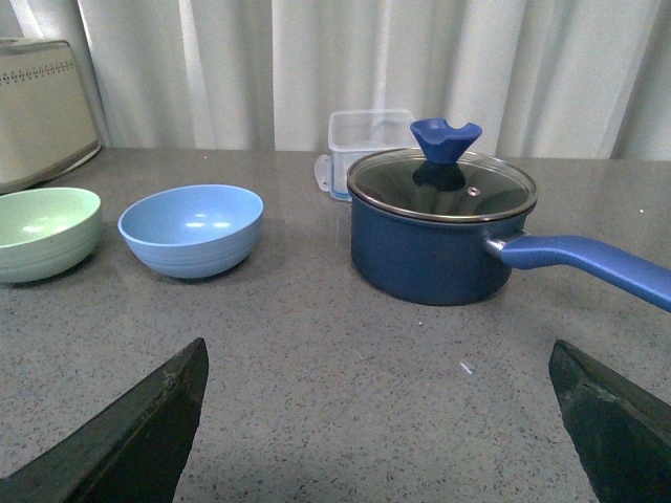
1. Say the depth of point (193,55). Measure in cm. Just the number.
67.1
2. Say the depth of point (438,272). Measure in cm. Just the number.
34.2
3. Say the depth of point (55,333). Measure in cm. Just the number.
33.6
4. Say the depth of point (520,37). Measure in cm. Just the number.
64.6
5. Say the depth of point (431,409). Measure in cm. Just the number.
27.1
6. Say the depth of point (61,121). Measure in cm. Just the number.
63.9
